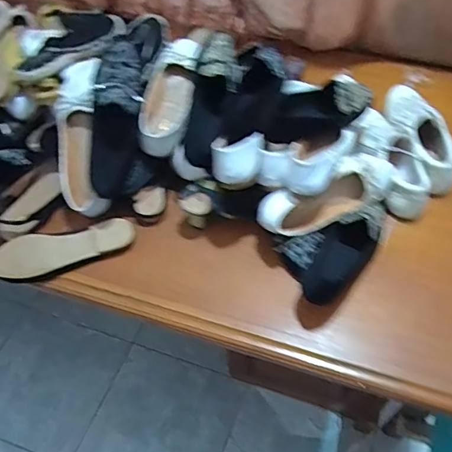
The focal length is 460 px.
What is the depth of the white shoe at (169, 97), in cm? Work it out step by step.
Edge pixels: (185, 37), (153, 157)
Real size parallel to the image plane ≈ 22.1 cm
Size in pixels = √((185 - 153)² + (157 - 37)²) = 124 px
Distance from the camera = focal length · real size / size in pixels = 460 · 22.1 / 124 = 82.0 cm
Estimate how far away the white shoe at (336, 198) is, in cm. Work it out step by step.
Edge pixels: (261, 227), (391, 165)
Real size parallel to the image plane ≈ 23.6 cm
Size in pixels = √((391 - 261)² + (227 - 165)²) = 144 px
Distance from the camera = focal length · real size / size in pixels = 460 · 23.6 / 144 = 75.4 cm
